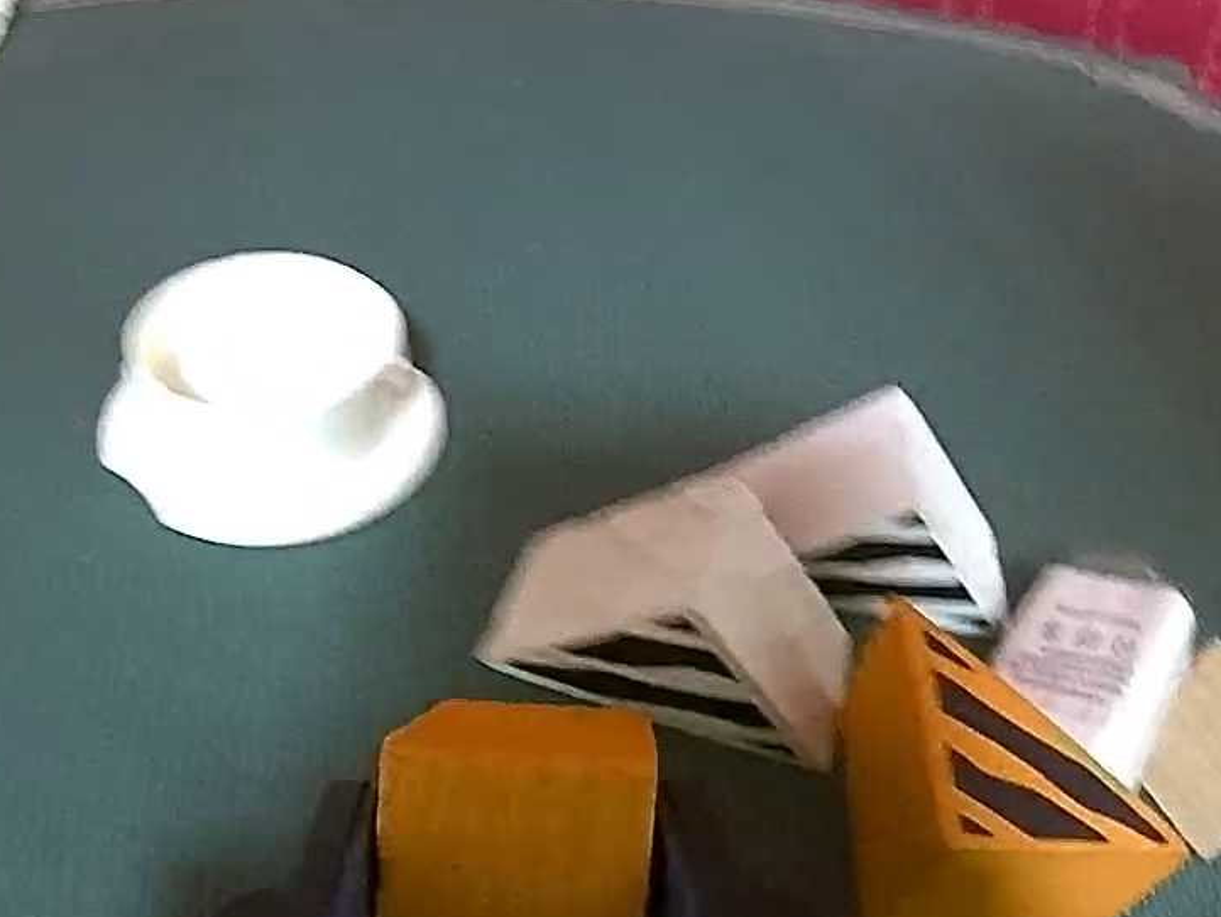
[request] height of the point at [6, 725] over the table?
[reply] 0.0 inches
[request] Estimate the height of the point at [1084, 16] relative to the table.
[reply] 0.8 inches
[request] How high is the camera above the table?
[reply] 5.2 inches
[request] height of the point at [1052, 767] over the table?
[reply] 1.2 inches
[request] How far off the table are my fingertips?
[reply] 0.6 inches
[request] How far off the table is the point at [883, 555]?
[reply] 0.6 inches
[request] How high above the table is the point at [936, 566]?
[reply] 0.6 inches
